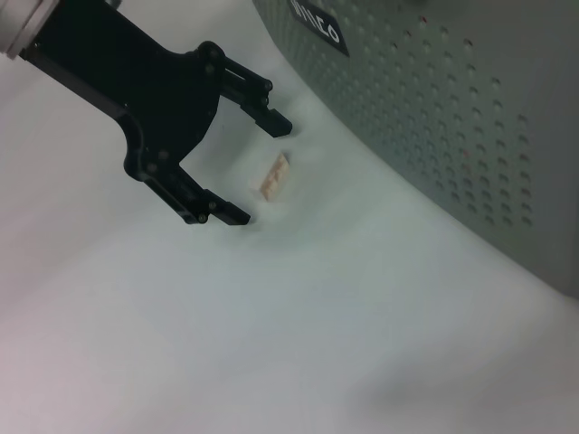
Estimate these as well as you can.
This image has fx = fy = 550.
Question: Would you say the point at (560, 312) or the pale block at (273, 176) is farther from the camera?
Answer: The pale block at (273, 176)

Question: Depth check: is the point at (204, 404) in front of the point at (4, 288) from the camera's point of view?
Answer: Yes

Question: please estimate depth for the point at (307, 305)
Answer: 303 millimeters

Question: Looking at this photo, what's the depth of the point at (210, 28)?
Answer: 478 millimeters

